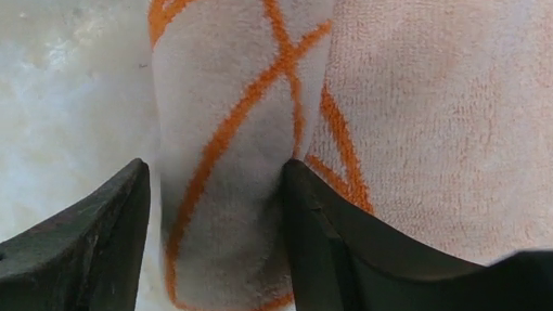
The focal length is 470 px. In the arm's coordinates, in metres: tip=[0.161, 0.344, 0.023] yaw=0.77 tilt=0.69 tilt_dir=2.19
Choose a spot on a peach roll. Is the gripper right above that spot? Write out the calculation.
Peach roll: at (226, 112)
Going straight down, the gripper lands at: (217, 168)
Offset right in the image ~ 0.000 m
Offset up in the image ~ 0.022 m
Image right, in the arm's axes = (cos(yaw), sin(yaw)) = (cos(0.77), sin(0.77)) = (0.718, 0.696)
Image up, in the arm's axes = (-sin(yaw), cos(yaw)) = (-0.696, 0.718)
Move = offset right * image right + offset up * image up = 0.000 * (0.718, 0.696) + 0.022 * (-0.696, 0.718) = (-0.015, 0.016) m
Target = tip + move = (0.161, 0.344) + (-0.015, 0.016) = (0.146, 0.360) m
Length of the move = sqrt((-0.015)**2 + 0.016**2) = 0.022 m
Lined up (within 0.02 m)? 0.022 >= 0.02, so no
